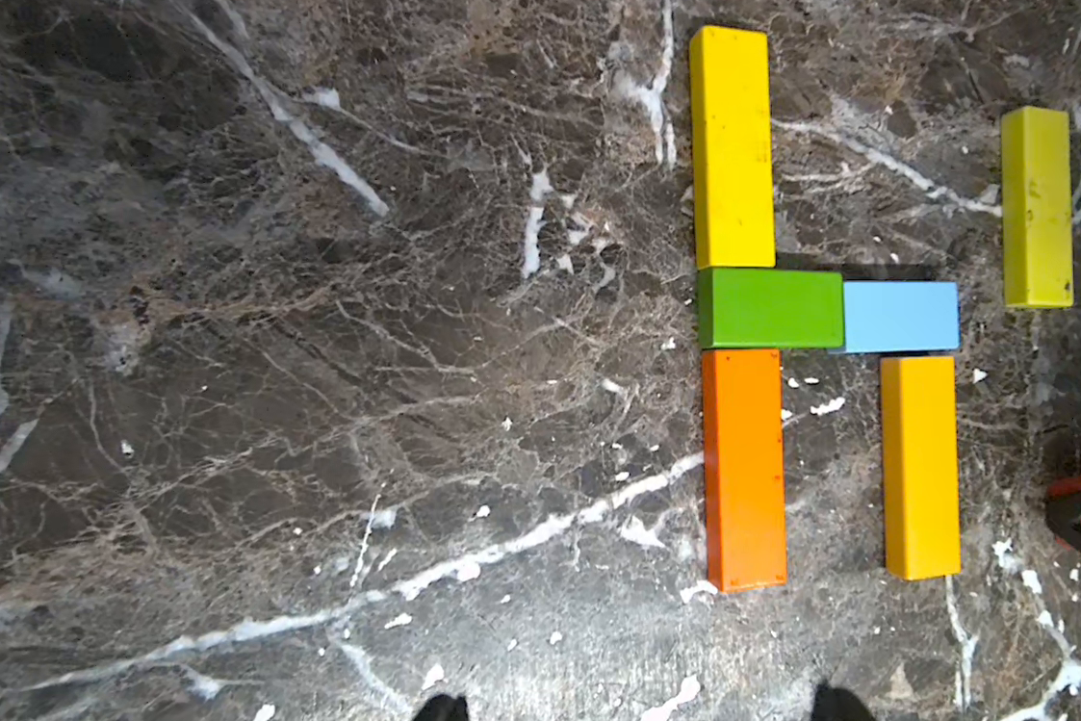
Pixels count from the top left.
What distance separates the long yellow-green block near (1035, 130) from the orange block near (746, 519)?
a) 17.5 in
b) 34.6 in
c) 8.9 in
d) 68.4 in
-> c
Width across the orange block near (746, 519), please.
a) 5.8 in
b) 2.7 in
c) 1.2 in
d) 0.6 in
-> c
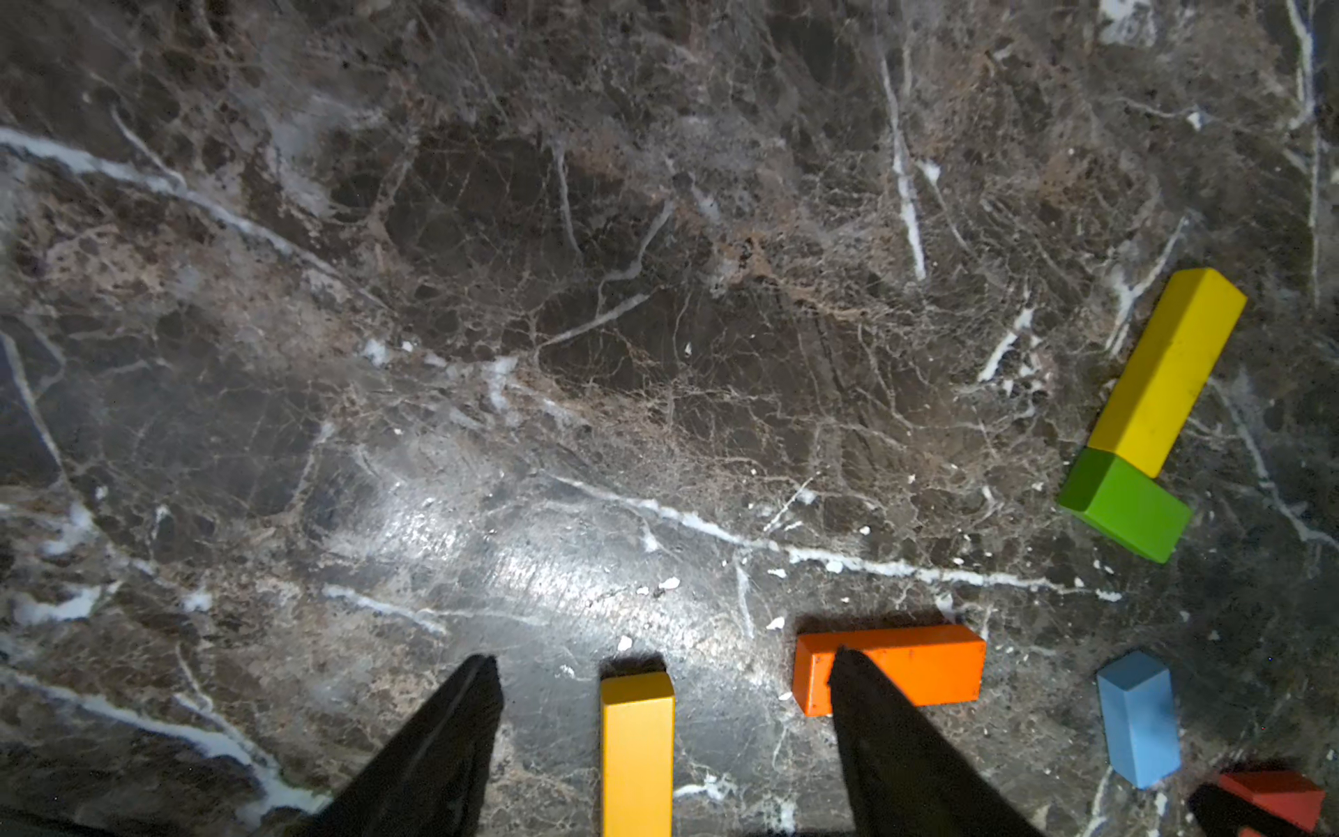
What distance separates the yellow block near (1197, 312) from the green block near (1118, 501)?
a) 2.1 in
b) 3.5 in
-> b
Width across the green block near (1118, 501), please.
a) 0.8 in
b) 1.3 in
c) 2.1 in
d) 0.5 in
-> b
